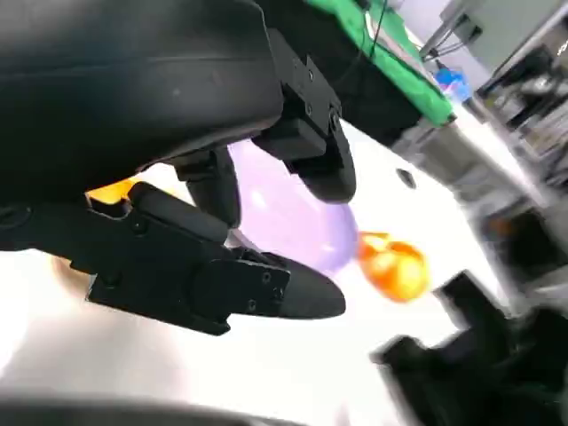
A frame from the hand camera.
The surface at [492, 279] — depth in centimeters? The surface at [492, 279] sits about 69.8 cm away.
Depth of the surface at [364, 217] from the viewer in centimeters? It's about 52.7 cm away.
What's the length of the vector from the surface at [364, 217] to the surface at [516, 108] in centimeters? Approximately 291.1 cm.
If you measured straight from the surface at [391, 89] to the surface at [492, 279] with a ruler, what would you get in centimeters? It's about 56.0 cm.
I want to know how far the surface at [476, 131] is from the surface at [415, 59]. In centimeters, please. Somewhere around 40.9 cm.
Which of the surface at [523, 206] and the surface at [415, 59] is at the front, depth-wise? The surface at [415, 59] is closest.
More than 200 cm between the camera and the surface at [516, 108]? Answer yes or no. yes
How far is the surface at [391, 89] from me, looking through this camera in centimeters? Looks like 96.2 cm.
